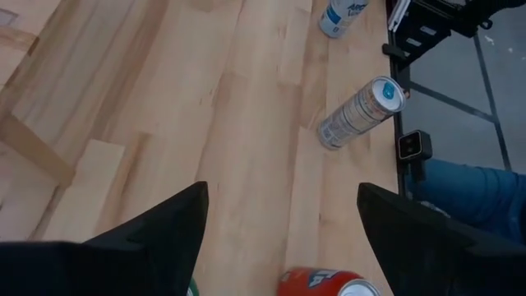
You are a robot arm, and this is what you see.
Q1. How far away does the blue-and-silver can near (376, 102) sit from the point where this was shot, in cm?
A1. It's about 32.3 centimetres away.

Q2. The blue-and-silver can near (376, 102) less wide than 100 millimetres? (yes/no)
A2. Yes

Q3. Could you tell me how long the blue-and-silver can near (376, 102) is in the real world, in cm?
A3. It's about 13.8 centimetres long.

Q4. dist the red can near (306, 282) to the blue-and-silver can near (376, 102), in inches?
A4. My estimate is 8.8 inches.

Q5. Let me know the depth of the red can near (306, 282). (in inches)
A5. It's roughly 11.1 inches from the lens.

